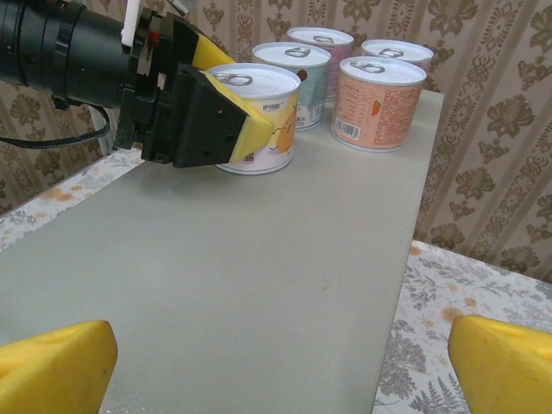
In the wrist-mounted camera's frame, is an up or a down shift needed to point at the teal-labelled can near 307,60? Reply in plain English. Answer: Go up to aim at the teal-labelled can near 307,60.
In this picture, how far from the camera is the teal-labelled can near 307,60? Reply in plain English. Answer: Maybe 30.3 centimeters.
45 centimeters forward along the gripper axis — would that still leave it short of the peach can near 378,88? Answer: No
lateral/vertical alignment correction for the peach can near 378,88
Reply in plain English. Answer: You'd go 8.1 centimeters to the right and 4.4 centimeters up.
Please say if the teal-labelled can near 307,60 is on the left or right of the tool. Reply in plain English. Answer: Right, I think.
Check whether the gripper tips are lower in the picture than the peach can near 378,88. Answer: Yes.
